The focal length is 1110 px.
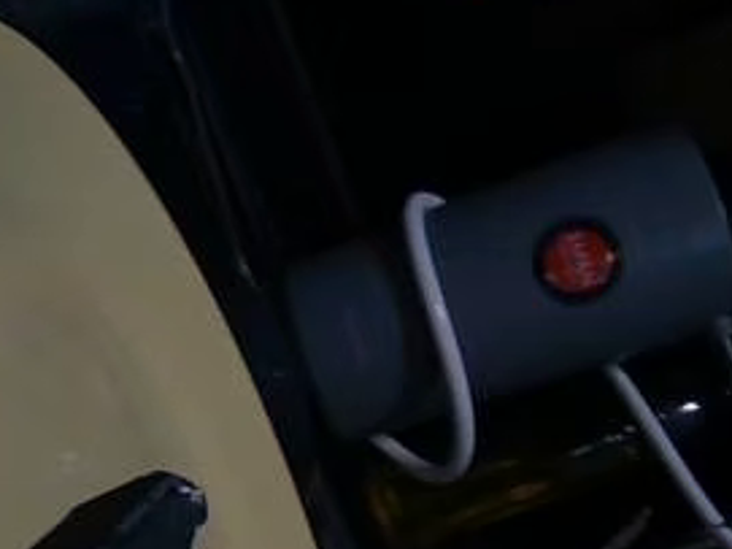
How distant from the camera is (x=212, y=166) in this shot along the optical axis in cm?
57.1

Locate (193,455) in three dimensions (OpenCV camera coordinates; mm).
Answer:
(-43, 46, 281)

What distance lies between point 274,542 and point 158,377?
6.4 centimetres

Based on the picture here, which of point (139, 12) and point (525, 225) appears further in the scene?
point (525, 225)

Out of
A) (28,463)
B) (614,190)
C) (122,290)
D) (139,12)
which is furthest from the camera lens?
(614,190)

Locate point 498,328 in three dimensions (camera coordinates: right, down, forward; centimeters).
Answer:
(7.3, 2.9, 59.7)

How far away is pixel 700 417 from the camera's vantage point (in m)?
0.69

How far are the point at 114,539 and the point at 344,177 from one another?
609 millimetres

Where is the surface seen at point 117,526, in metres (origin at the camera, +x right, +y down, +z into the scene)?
(-0.020, 0.020, 0.088)

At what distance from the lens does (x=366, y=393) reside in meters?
0.60

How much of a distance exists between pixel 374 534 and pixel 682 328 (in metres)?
0.23

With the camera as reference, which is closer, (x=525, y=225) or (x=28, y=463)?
(x=28, y=463)

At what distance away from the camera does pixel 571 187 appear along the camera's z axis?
2.074 ft

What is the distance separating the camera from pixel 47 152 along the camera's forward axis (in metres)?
0.23

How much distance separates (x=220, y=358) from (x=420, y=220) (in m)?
0.35

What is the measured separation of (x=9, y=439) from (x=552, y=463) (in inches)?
20.78

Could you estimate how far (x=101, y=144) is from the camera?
0.26 m

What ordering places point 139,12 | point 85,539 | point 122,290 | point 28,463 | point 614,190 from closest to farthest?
1. point 85,539
2. point 28,463
3. point 122,290
4. point 139,12
5. point 614,190

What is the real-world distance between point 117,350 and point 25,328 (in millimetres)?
45

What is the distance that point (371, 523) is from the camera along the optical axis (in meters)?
0.69

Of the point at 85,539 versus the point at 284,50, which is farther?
the point at 284,50

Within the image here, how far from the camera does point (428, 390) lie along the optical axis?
600 millimetres

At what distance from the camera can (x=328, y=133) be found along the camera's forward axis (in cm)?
68.0
